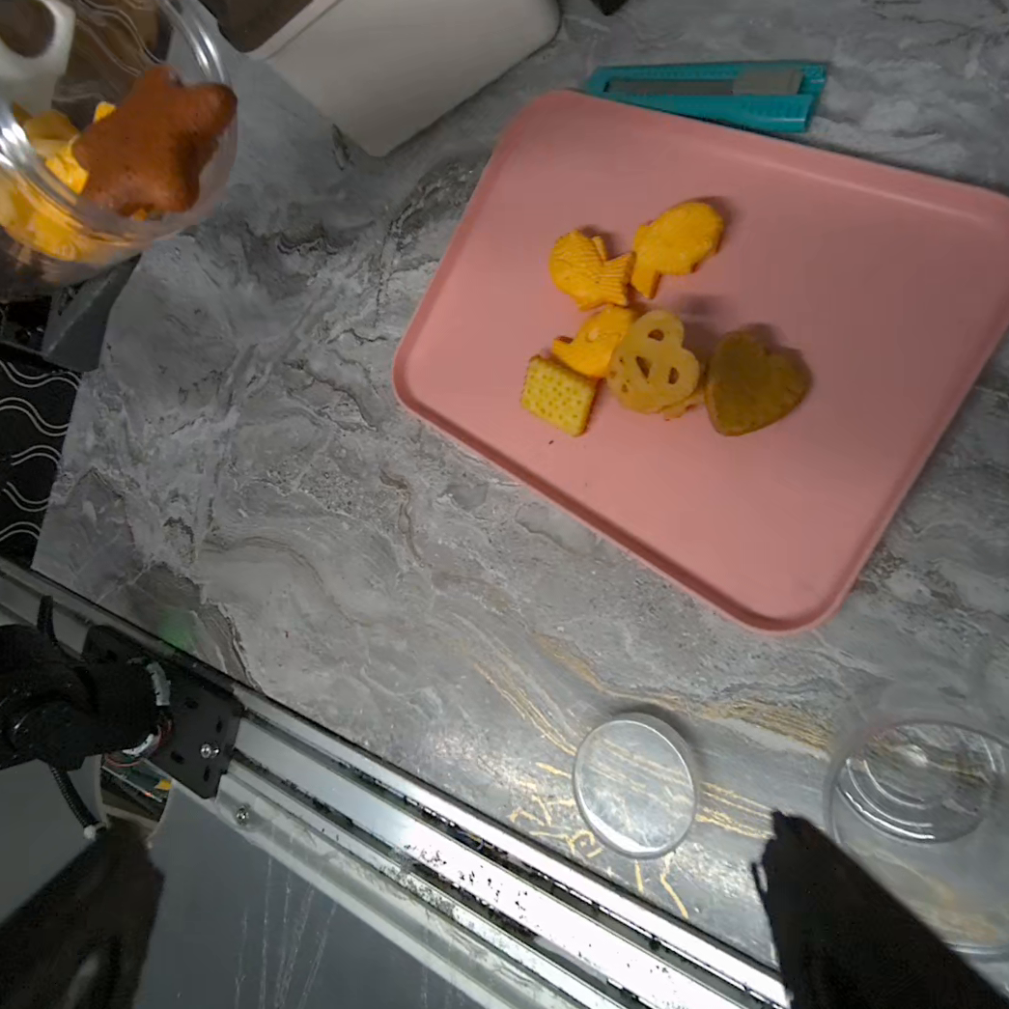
1. Let me know the depth of the teal cutter. Use m. Format: JSON
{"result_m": 0.363}
2. What length does the pink tray have in m? Format: JSON
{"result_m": 0.315}
3. Which is farther out, the pink tray or the emptied jar located at 70,14? Format: JSON
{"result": "pink tray"}
